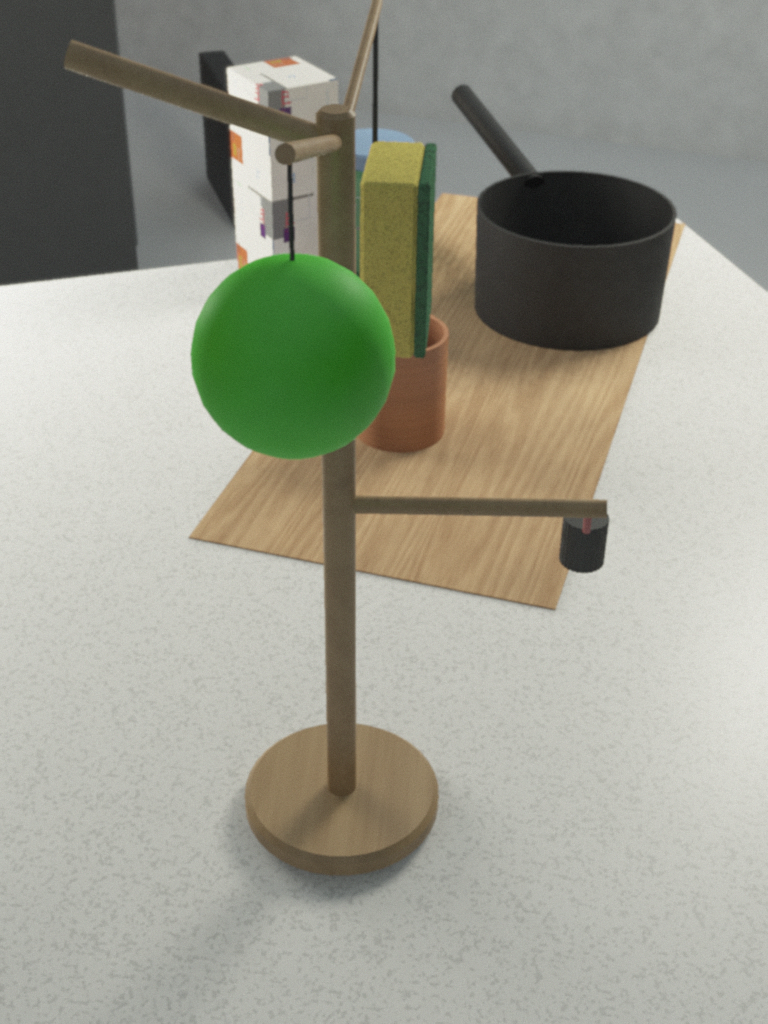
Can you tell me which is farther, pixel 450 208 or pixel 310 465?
pixel 450 208

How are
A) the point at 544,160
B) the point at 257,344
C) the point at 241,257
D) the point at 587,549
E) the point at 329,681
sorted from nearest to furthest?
1. the point at 257,344
2. the point at 587,549
3. the point at 329,681
4. the point at 241,257
5. the point at 544,160

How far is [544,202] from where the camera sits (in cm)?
126.6

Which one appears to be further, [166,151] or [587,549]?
[166,151]

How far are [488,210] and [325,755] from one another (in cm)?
63.0

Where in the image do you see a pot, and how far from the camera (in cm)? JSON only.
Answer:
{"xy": [561, 276], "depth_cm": 113.2}

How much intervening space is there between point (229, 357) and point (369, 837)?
35.6 cm

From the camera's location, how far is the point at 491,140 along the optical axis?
4.255 ft

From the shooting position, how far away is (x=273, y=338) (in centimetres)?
42.1

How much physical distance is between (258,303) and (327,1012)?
0.364 metres

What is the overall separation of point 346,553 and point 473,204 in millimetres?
867

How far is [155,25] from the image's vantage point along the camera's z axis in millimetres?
3966

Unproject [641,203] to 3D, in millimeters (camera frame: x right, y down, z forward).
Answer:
(229, -274, 1234)

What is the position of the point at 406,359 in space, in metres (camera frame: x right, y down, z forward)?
(0.016, -0.109, 0.991)

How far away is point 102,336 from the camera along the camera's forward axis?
1188 mm

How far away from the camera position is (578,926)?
681 mm

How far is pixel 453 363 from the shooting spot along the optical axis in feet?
3.776

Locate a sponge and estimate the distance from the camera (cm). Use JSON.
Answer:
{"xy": [400, 237], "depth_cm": 68.4}

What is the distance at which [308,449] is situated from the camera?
442 millimetres
